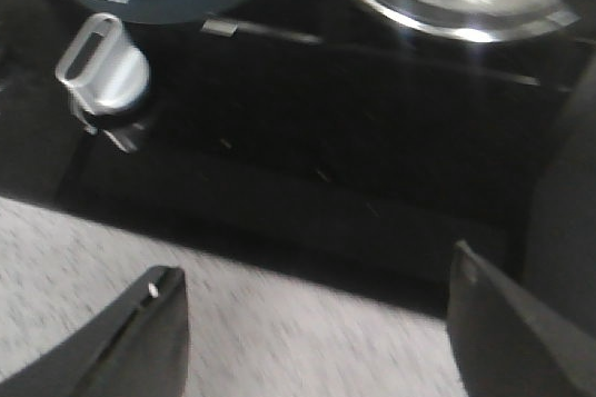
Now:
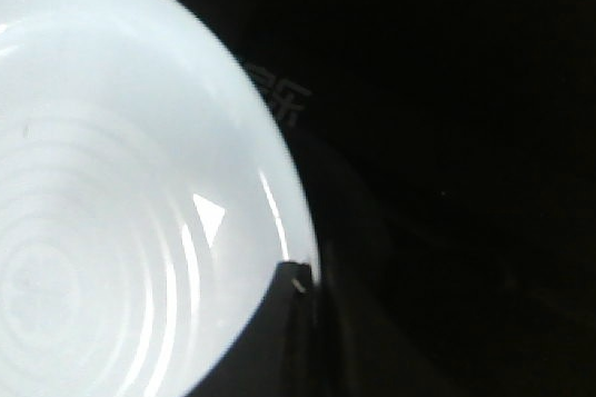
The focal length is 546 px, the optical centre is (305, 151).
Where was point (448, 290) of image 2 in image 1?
[224, 58]
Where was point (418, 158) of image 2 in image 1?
[200, 3]
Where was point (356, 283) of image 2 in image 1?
on the gripper
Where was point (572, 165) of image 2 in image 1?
out of view
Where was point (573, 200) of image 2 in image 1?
[280, 6]
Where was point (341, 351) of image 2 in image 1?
on the gripper
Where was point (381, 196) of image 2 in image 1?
[182, 24]
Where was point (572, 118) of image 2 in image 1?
out of view
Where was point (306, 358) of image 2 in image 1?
on the gripper
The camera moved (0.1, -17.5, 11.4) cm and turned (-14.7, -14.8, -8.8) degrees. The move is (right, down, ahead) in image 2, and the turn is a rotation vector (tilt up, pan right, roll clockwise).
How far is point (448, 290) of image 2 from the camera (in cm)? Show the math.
In image 1: (224, 58)
Lens distortion: small
Without the rotation = (224, 58) rotated by (14.7, 14.8, 8.8) degrees = (393, -98)
Shift in y = -98 - 290 = -388 px
Pixels from centre = -98 - 151 = -249 px
Depth = (focal length * move down - pixels from centre * move ahead) / shift = (546 * (-17.5) - (-249) * 11.4) / (-388) = (-9555 - (-2838.6)) / (-388) = -6716.4 / (-388) = 17.3 cm
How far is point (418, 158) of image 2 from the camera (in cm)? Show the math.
In image 1: (200, 3)
Lens distortion: small
Without the rotation = (200, 3) rotated by (14.7, 14.8, 8.8) degrees = (377, -165)
Shift in y = -165 - 158 = -323 px
Pixels from centre = -165 - 151 = -316 px
Depth = (focal length * move down - pixels from centre * move ahead) / shift = (546 * (-17.5) - (-316) * 11.4) / (-323) = (-9555 - (-3602.4)) / (-323) = -5952.6 / (-323) = 18.4 cm
